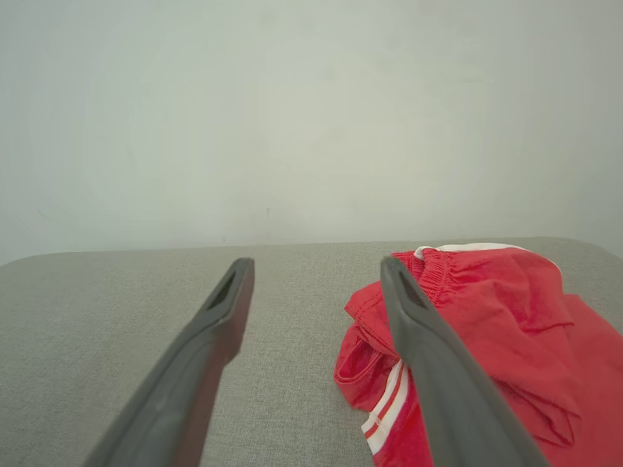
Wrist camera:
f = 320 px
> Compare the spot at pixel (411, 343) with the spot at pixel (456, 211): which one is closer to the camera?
Looks like the spot at pixel (411, 343).
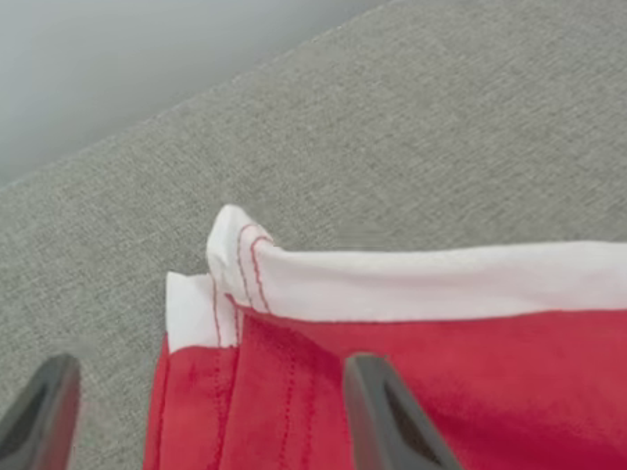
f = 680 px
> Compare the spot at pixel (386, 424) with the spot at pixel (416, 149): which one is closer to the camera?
Looks like the spot at pixel (386, 424).
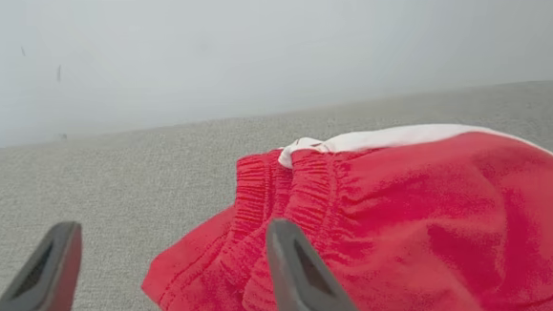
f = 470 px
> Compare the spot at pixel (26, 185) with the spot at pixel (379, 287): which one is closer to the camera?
Looks like the spot at pixel (379, 287).
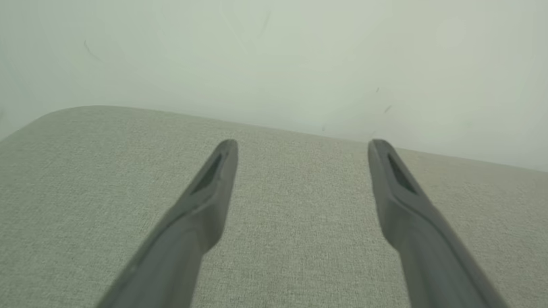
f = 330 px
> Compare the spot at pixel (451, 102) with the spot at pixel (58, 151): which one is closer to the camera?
Looks like the spot at pixel (58, 151).
